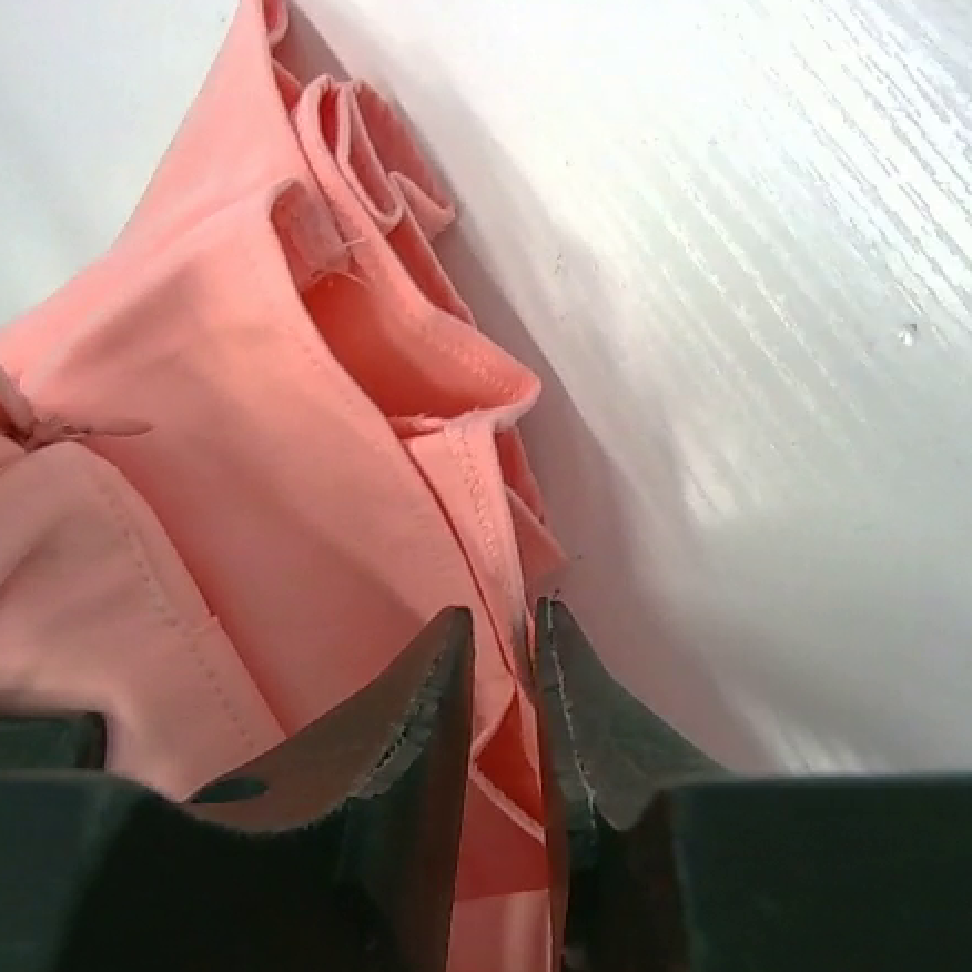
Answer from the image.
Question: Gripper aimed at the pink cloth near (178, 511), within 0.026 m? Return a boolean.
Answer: False

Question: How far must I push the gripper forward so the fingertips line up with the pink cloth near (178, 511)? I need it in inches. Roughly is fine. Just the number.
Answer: 1

